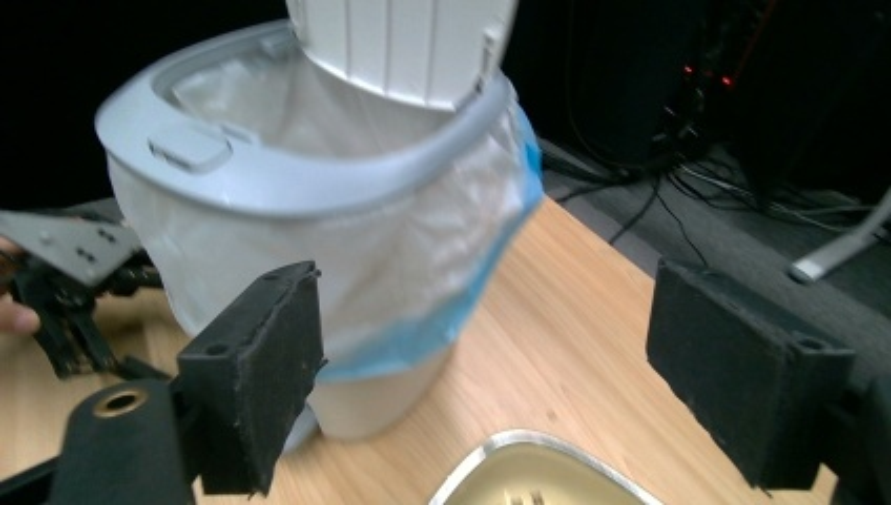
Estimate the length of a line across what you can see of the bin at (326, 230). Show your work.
Actual size ≈ 22.4 cm
Opposite edges: (168, 293), (527, 124)
Size in pixels = √((527 − 168)² + (293 − 124)²) = 397 px
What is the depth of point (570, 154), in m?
1.794
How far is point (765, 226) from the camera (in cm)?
160.8
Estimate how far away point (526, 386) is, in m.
0.403
